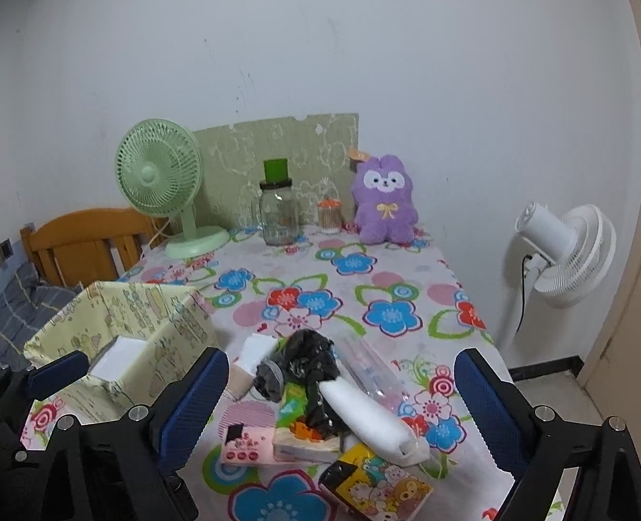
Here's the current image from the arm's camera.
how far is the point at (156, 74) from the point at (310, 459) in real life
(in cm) I'd say 92.8 centimeters.
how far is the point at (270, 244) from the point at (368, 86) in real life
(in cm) I'd say 44.6 centimeters.
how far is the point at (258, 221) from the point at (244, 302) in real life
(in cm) I'd say 38.5 centimeters.
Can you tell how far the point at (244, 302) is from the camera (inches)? 17.7 inches from the camera.
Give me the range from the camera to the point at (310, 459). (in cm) Maybe 19.8 centimeters.
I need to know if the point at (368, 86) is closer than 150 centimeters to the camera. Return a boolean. True
